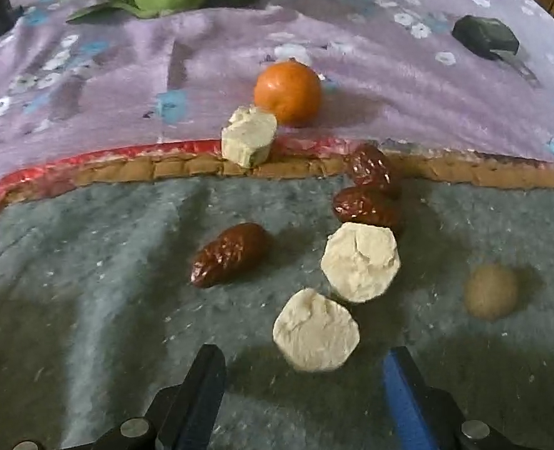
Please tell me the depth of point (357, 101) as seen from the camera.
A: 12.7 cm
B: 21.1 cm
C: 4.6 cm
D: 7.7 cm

B

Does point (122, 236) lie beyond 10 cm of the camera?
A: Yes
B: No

A

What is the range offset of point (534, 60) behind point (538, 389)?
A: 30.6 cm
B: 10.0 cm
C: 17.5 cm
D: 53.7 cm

C

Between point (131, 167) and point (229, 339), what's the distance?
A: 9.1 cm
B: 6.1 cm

A

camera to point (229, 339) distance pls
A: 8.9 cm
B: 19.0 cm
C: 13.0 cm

C

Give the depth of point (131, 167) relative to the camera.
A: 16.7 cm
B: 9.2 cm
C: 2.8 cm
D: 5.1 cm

A

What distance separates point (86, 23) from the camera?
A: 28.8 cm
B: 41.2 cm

A

